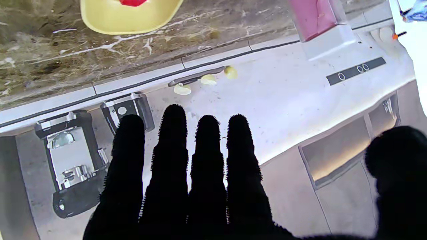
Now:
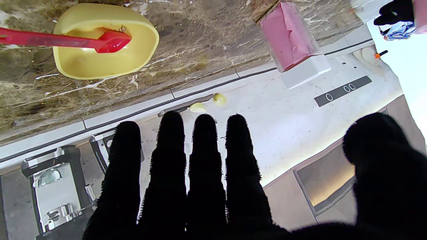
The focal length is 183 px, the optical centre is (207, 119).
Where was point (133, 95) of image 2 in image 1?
[145, 62]
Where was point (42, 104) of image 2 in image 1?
[57, 64]
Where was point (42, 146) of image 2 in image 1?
[54, 109]
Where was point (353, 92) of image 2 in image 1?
[366, 73]
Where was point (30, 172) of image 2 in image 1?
[43, 133]
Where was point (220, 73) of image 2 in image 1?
[233, 45]
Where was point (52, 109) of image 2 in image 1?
[66, 70]
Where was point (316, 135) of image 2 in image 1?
[324, 114]
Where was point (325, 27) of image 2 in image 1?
[347, 0]
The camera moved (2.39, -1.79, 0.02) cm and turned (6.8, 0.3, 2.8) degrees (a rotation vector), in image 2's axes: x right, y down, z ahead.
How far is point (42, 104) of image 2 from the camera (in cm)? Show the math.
Match in image 1: (57, 64)
Lens distortion: small
Without the rotation = (57, 64) rotated by (-6.8, -0.3, -2.8) degrees = (57, 94)
Shift in x = 57 - 42 = 15 px
Pixels from centre = 57 - 207 = -150 px
Depth = (focal length * move right - pixels from centre * move ahead) / shift = (183 * 2.39 - (-150) * 0.02) / 15 = (437.37 - (-3)) / 15 = 440.37 / 15 = 29.4 cm
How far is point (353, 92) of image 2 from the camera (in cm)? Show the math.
Match in image 1: (366, 73)
Lens distortion: small
Without the rotation = (366, 73) rotated by (-6.8, -0.3, -2.8) degrees = (359, 88)
Shift in x = 359 - 353 = 6 px, too small to triangulate
Estimated depth ~ 77.5 cm
